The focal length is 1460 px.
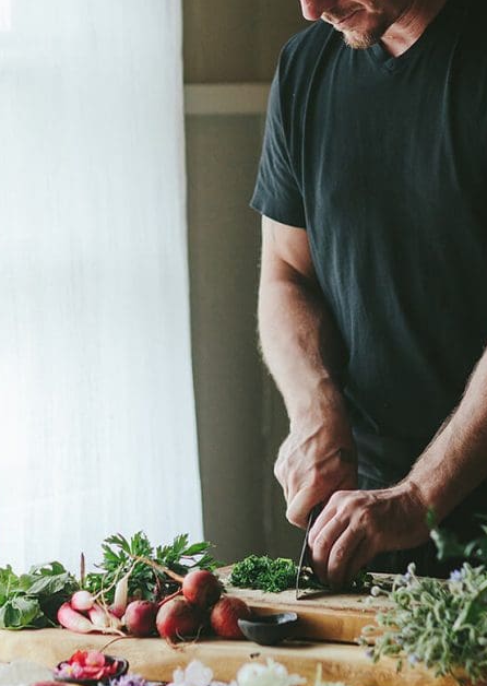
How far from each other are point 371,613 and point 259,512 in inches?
69.7

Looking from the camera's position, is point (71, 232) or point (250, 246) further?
point (250, 246)

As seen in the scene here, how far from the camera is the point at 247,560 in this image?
6.96 ft

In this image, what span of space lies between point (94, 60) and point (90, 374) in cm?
65

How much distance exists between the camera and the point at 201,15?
3.47 metres

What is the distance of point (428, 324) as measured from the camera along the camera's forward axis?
2.33 meters

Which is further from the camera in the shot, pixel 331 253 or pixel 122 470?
pixel 122 470

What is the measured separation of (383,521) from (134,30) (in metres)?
1.52

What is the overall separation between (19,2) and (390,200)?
94cm

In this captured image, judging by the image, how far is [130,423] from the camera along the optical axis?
3156mm

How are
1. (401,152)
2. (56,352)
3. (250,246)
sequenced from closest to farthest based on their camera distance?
1. (401,152)
2. (56,352)
3. (250,246)

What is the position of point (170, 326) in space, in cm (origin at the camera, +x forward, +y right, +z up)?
(325, -16, 4)

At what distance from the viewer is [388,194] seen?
7.66ft

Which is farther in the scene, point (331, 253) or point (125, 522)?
point (125, 522)

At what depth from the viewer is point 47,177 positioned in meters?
2.91

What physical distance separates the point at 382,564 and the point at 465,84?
2.51 feet

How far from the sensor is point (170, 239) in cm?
323

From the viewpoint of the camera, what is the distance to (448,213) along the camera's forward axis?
226cm

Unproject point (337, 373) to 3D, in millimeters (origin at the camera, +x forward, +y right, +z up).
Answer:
(2505, 162, -51)

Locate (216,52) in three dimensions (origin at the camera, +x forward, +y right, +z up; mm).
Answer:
(3508, -65, 704)

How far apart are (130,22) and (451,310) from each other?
3.83 ft

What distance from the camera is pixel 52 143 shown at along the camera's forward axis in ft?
9.58

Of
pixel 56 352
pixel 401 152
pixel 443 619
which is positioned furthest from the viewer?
pixel 56 352
